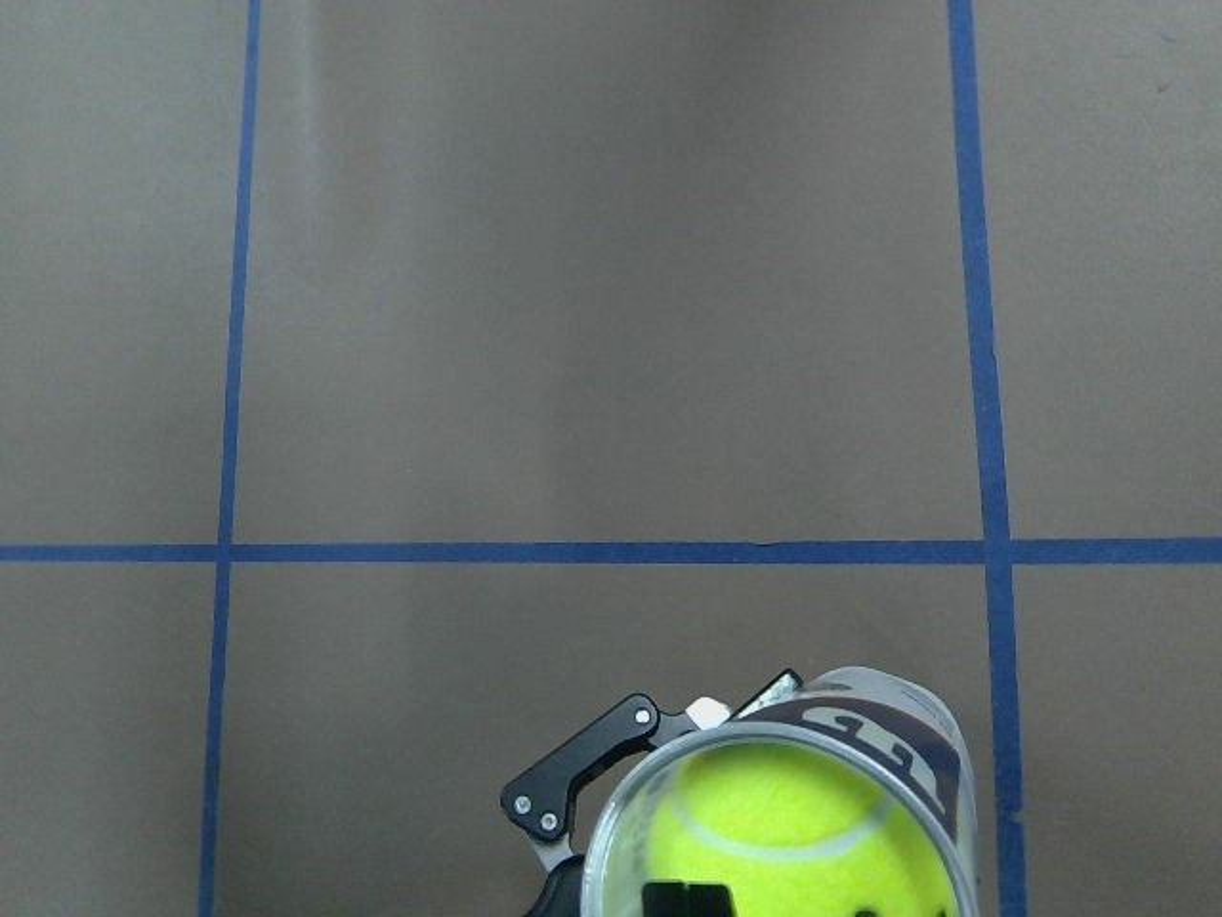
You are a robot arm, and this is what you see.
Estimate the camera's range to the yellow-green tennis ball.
Around 194 millimeters

